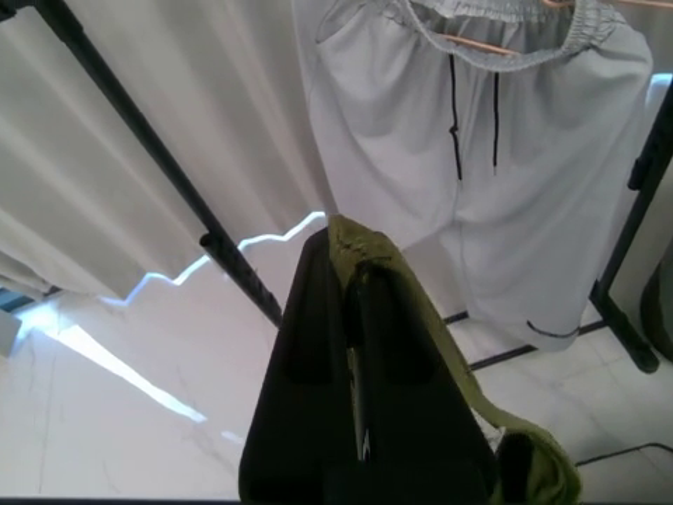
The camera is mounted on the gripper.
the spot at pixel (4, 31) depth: 0.89 m
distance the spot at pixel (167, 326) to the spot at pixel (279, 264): 0.43 m
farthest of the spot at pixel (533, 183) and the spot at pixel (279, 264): the spot at pixel (279, 264)
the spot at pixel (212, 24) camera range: 1.02 m
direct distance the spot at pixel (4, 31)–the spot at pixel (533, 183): 1.05 m
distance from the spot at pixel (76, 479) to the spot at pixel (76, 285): 0.63 m
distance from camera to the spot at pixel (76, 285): 1.53 m
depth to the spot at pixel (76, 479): 1.27 m
